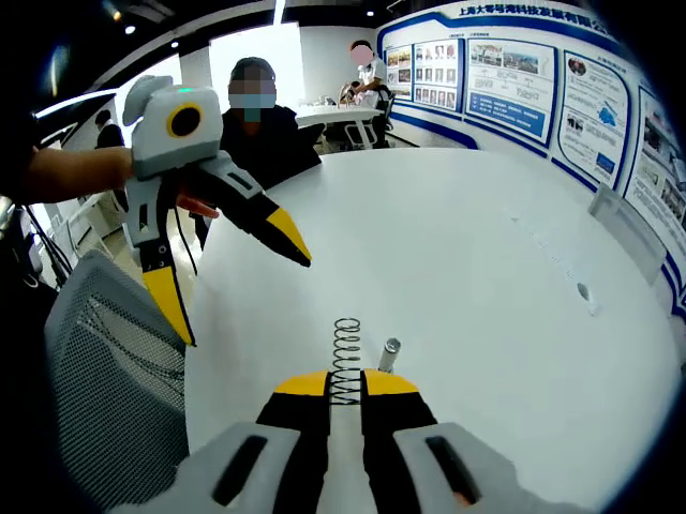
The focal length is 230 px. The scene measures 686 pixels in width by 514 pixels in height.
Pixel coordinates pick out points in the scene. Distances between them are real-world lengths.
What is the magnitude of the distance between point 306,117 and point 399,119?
2.534 m

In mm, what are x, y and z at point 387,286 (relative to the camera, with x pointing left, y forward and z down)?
(-48, 268, 25)

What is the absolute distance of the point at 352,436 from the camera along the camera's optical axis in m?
0.150

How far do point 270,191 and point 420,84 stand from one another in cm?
348.6

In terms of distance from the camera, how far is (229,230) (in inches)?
14.61

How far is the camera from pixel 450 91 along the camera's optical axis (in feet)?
6.647

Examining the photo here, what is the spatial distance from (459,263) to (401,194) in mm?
210

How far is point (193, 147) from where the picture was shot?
125 mm

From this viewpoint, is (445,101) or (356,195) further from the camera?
(445,101)

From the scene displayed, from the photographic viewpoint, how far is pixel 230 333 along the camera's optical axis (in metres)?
0.223

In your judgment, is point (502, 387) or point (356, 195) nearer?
point (502, 387)

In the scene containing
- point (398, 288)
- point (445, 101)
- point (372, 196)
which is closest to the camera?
point (398, 288)

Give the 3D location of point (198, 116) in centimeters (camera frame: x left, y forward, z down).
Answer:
(10.4, 10.7, -10.5)

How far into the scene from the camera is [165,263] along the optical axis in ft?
0.353

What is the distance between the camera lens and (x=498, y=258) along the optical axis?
296mm

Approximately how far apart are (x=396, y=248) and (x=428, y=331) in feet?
0.441

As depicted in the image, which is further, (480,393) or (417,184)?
(417,184)

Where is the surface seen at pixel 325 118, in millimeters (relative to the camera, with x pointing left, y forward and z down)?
(198, 1733, -1332)

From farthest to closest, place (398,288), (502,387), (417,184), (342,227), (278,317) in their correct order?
(417,184) > (342,227) > (398,288) > (278,317) > (502,387)

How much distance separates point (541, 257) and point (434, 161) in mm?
449

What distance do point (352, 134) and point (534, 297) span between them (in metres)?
2.322

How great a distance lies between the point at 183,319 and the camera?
108 millimetres

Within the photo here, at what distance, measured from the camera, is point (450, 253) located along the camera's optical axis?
307 mm

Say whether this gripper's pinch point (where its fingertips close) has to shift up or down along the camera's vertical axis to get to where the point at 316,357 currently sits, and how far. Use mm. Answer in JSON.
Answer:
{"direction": "down", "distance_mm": 28}

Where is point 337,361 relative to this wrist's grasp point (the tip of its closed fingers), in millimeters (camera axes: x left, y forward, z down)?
(13, 72, 28)

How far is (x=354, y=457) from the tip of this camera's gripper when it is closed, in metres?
0.096

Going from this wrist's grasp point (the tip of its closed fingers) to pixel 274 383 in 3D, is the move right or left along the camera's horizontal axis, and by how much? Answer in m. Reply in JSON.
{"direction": "left", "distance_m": 0.072}
